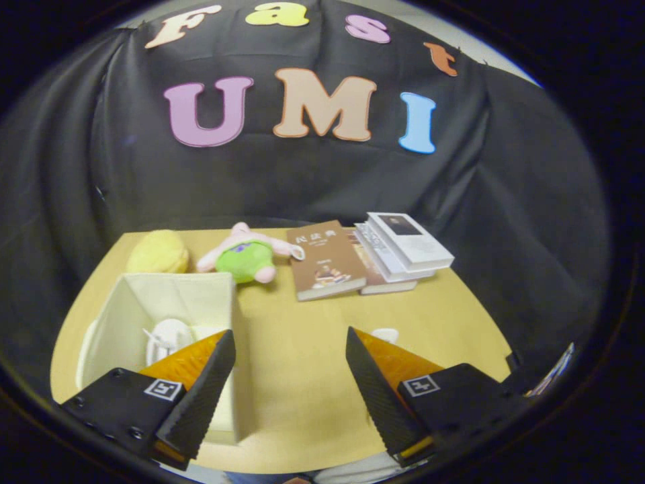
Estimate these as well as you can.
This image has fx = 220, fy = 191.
Input: Determine whether the brown book or the wooden table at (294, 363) is closer to the camera.
Output: The wooden table
Input: What is the distance between the camera and the storage box?
Output: 33.4 cm
Input: how wide would u say the brown book is
Output: 16.6 cm
Input: Of the white shoe and the yellow plush toy, which has the smaller depth?
Output: The white shoe
